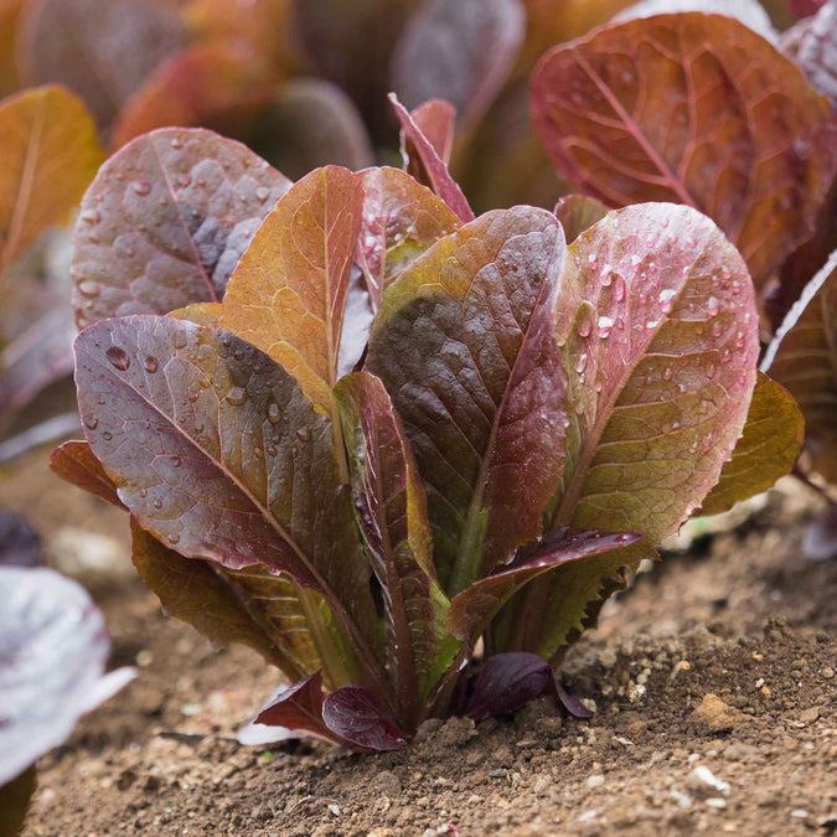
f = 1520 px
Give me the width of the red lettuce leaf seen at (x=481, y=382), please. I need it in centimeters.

about 4.9 centimeters

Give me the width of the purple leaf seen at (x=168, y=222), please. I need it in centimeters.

about 6.4 centimeters

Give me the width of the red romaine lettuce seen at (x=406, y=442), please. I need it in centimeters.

about 17.7 centimeters

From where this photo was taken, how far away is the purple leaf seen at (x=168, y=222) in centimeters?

about 41.8 centimeters

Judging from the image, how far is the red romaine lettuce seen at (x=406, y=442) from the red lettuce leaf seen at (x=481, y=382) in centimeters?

about 3.0 centimeters

